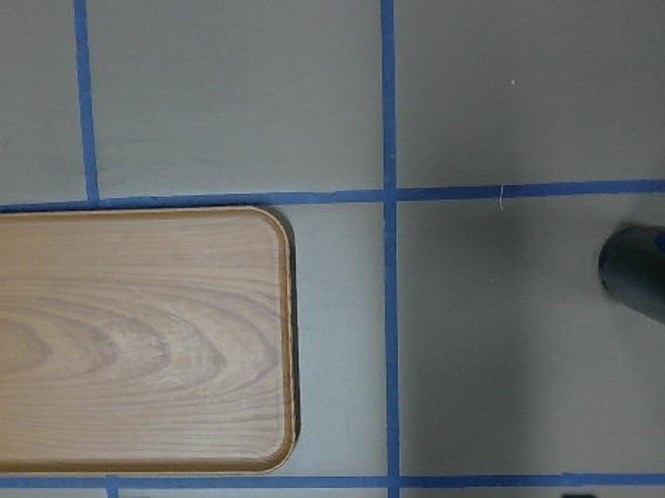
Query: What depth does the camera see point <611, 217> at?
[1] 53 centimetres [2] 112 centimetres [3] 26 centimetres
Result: [1]
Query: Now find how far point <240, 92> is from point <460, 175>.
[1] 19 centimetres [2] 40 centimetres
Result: [1]
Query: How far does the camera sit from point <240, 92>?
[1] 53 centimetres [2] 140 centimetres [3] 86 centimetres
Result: [1]
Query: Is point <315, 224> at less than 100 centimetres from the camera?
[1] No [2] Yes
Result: [2]
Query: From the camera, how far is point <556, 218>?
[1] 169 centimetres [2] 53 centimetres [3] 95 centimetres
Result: [2]
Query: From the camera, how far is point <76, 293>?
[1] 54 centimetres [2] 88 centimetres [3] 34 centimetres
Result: [1]
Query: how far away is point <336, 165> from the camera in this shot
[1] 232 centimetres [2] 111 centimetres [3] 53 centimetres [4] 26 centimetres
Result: [3]
